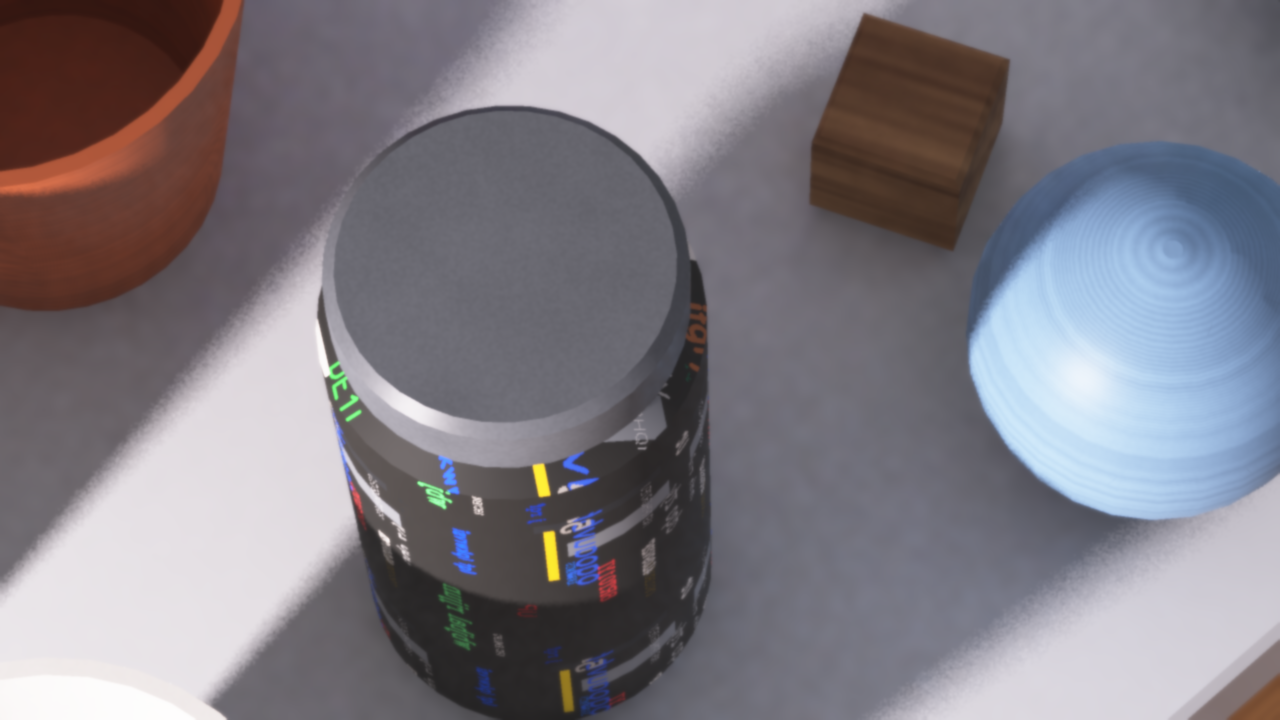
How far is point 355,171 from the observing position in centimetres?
81.7

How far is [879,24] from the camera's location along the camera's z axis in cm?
79.5

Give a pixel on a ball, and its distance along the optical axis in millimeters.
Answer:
(1136, 330), 732 millimeters

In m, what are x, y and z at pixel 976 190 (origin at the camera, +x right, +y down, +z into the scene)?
(0.063, -0.032, 0.811)

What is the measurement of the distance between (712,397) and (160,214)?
0.350 ft

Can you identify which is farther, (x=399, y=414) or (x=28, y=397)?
(x=28, y=397)

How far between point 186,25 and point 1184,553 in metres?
0.21

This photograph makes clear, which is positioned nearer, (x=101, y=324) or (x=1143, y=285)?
(x=1143, y=285)

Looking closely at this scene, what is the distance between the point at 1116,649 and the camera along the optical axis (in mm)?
776

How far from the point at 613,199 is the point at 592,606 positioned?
83mm

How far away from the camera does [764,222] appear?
31.94 inches

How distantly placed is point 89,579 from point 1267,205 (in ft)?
0.73

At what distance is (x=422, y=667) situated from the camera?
762 mm

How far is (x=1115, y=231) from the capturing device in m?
0.74

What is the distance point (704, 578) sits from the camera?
0.76m

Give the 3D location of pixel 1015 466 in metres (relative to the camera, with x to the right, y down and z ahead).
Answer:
(0.069, 0.019, 0.790)

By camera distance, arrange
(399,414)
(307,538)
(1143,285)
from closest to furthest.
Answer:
(399,414)
(1143,285)
(307,538)

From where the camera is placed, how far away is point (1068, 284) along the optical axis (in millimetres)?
737
